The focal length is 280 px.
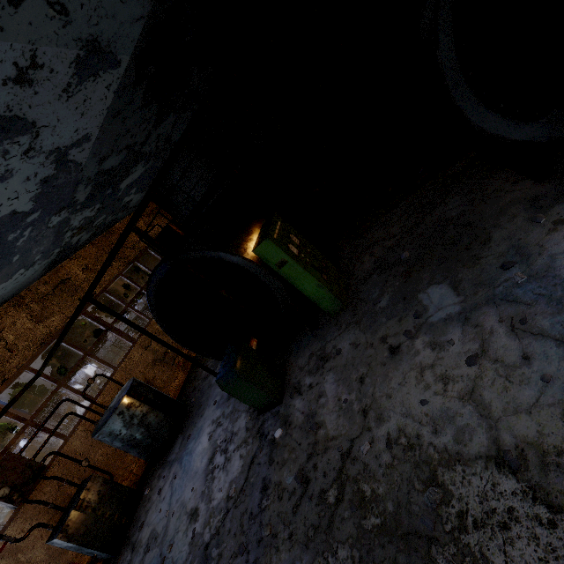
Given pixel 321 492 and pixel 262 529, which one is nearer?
pixel 321 492

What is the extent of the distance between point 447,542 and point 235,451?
4.59 metres

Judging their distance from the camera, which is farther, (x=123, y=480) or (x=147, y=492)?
(x=123, y=480)

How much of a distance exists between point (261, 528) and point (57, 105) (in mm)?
8313

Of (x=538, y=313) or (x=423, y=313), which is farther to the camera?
(x=423, y=313)

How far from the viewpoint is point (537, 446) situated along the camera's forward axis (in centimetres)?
263

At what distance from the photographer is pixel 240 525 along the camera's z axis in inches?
190

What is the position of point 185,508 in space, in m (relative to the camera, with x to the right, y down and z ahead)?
(-2.19, 5.13, 6.39)

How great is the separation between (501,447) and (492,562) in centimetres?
94

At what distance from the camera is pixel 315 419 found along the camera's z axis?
501 centimetres

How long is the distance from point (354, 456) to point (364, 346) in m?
1.82

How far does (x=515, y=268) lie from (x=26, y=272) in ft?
42.8

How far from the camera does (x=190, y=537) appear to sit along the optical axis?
5.63 meters

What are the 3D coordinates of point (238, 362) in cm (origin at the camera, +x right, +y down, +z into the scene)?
(-91, 169, 590)

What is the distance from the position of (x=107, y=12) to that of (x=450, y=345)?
777 centimetres

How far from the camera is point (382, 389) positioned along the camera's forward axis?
4.32 m

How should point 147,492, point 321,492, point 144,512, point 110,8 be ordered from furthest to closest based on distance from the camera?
point 147,492 > point 144,512 > point 110,8 > point 321,492

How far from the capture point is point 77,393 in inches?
380

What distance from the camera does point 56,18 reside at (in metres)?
4.16

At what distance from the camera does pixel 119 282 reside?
32062 mm

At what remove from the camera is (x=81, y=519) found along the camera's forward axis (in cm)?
733

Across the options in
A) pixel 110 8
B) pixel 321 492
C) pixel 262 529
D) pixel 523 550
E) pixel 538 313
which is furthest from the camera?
pixel 110 8

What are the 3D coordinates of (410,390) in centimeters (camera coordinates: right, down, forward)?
(180, 153, 396)
